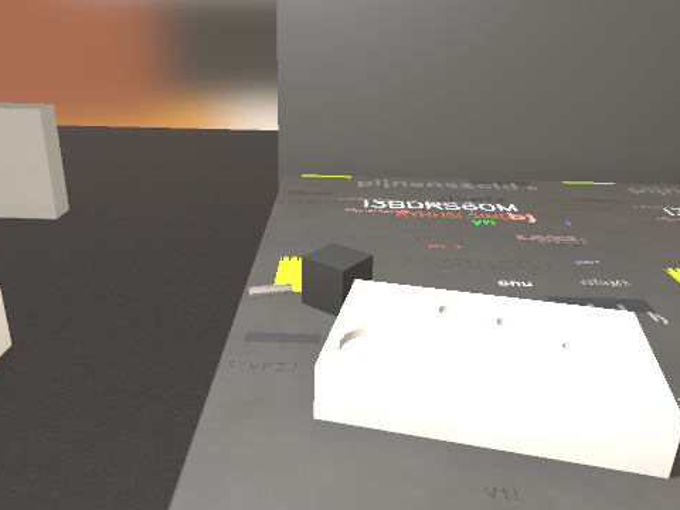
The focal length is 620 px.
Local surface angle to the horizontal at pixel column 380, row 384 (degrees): 90
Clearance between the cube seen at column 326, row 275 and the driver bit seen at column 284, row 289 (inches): 0.7
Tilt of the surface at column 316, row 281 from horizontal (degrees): 90
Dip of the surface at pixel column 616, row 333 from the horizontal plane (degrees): 0
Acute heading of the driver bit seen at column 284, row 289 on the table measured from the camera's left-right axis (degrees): 15
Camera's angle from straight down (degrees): 67
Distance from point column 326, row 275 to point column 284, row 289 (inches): 2.1
